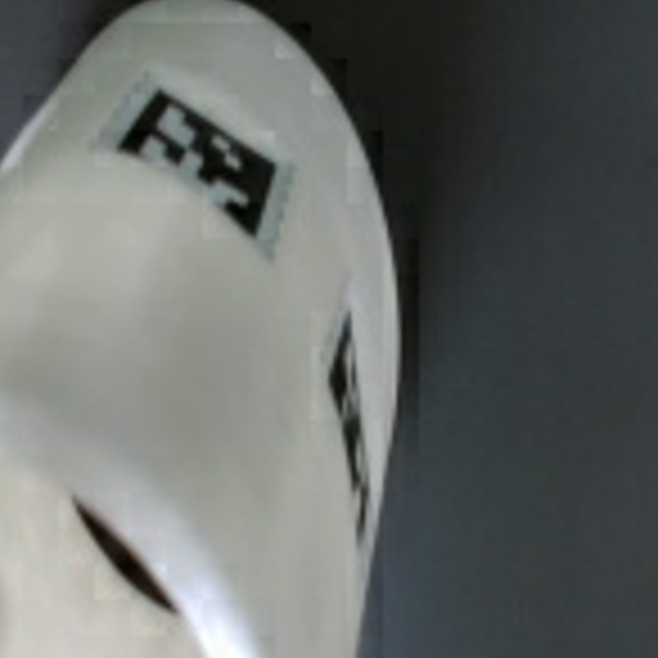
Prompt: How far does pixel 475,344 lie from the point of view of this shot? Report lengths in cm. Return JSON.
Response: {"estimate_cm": 16.4}

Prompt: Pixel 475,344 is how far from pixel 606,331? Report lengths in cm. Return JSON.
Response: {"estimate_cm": 3.0}

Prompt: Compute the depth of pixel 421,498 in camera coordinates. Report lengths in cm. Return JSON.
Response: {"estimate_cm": 17.1}

